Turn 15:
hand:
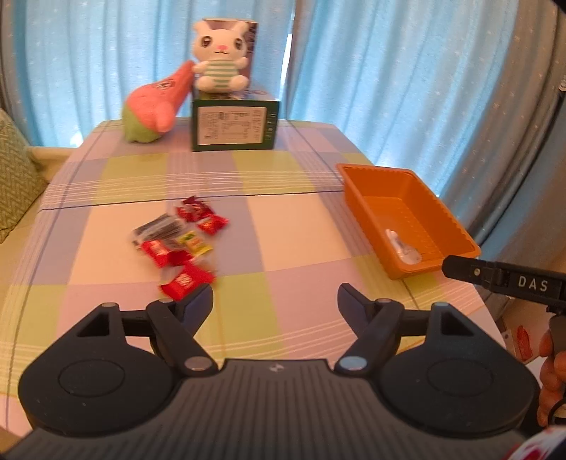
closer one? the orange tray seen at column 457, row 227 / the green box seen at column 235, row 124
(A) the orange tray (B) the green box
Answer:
(A)
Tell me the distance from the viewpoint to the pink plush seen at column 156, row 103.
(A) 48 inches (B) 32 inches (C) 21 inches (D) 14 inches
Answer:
(C)
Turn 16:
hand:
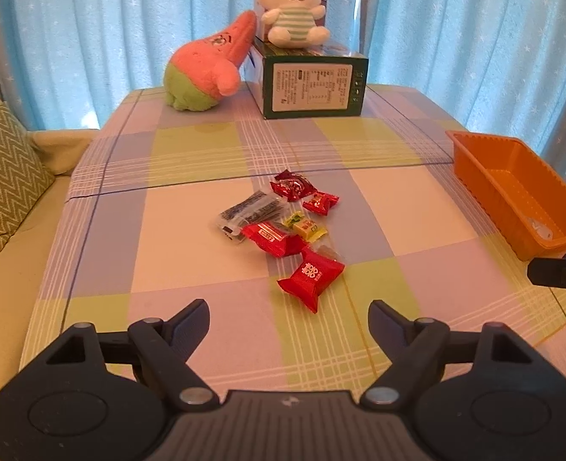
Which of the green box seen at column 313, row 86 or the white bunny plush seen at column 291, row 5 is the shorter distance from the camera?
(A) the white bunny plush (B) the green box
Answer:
(A)
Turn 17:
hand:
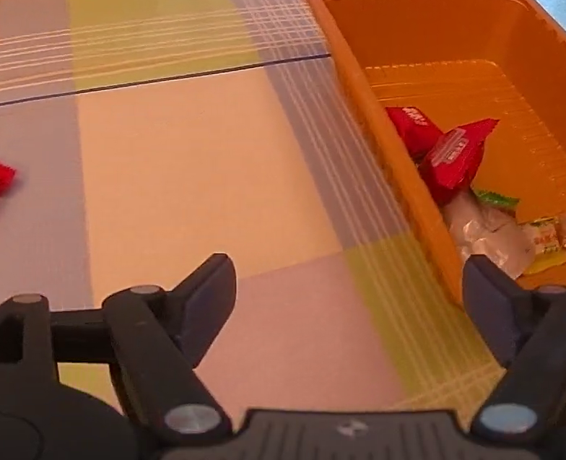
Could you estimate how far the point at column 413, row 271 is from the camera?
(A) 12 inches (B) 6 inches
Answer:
(A)
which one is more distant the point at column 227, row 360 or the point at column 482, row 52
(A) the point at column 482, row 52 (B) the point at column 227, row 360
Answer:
(A)
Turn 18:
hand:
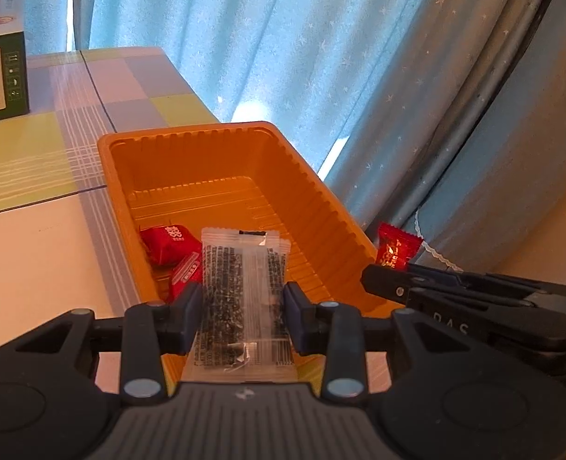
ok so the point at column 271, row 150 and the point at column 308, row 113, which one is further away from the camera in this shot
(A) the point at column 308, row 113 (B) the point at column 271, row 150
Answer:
(A)
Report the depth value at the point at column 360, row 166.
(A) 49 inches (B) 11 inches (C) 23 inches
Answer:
(A)
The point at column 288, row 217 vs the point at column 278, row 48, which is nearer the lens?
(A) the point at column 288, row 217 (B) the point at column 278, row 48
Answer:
(A)
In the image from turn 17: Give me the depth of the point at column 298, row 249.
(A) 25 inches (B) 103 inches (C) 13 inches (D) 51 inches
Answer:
(C)
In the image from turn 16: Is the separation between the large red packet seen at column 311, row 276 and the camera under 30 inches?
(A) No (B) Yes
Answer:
(B)
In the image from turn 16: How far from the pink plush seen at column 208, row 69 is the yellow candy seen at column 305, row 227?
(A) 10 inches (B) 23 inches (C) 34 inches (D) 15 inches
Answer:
(D)
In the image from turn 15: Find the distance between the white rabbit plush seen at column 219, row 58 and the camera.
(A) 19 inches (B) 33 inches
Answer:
(A)
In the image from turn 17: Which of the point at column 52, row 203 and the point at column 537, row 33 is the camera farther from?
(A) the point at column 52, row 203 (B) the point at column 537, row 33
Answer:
(B)
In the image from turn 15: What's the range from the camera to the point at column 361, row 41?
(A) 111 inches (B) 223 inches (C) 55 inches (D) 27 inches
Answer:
(D)
